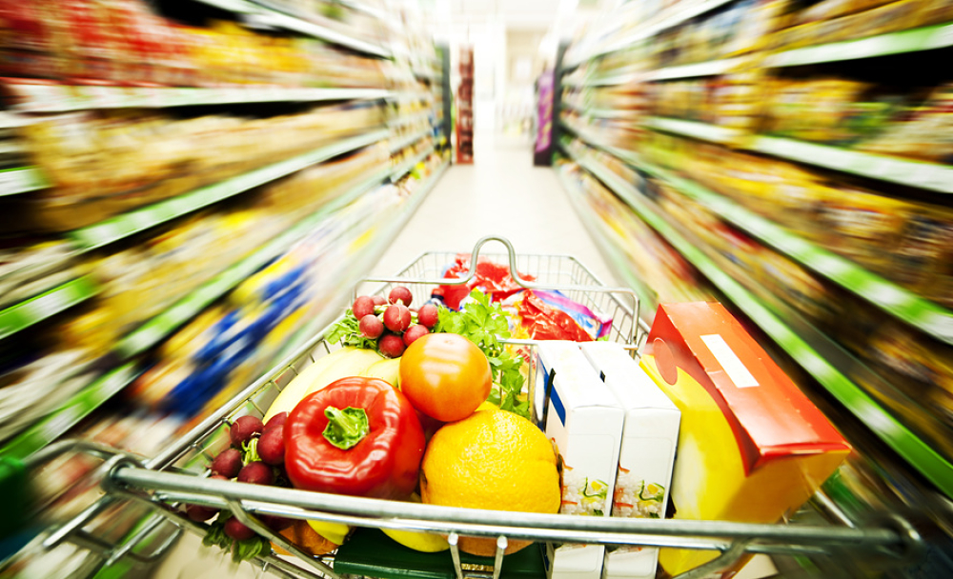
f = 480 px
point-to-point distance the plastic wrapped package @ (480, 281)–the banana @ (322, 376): 27.3 cm
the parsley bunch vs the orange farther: the parsley bunch
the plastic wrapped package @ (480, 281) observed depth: 62.0 cm
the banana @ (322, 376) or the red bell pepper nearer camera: the red bell pepper
